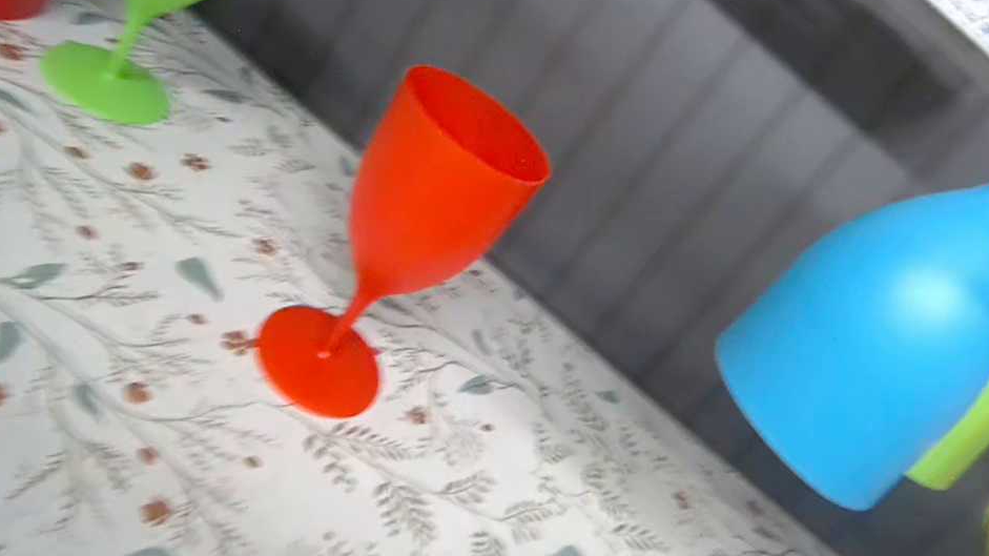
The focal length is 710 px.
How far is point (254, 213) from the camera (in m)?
0.463
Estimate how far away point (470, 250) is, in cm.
34.6
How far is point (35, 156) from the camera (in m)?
0.383
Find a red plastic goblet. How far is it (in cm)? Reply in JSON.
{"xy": [454, 169], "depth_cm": 31.5}
